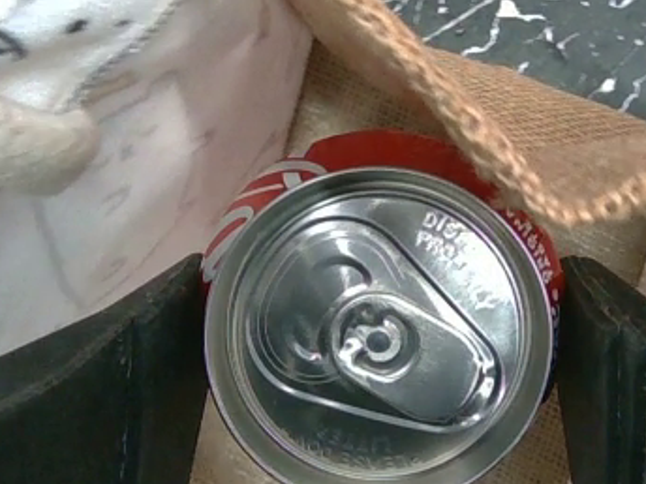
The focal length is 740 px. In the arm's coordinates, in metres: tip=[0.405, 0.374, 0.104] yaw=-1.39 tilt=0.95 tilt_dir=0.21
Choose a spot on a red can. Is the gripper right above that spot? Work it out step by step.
Red can: pixel (380, 334)
Spot straight below the gripper: (391, 270)
Error right in the picture ~ 0.001 m
Error up in the picture ~ -0.008 m
Picture right, in the arm's axes = (cos(yaw), sin(yaw)) = (cos(-1.39), sin(-1.39)) = (0.180, -0.984)
Picture up, in the arm's axes = (-sin(yaw), cos(yaw)) = (0.984, 0.180)
Move = error right * picture right + error up * picture up = 0.001 * (0.180, -0.984) + (-0.008) * (0.984, 0.180) = (-0.008, -0.002) m
Target = tip + move = (0.405, 0.374) + (-0.008, -0.002) = (0.397, 0.372) m
Distance to move = sqrt((-0.008)**2 + (-0.002)**2) = 0.008 m
Lined up (within 0.02 m)? 0.008 < 0.02, so yes
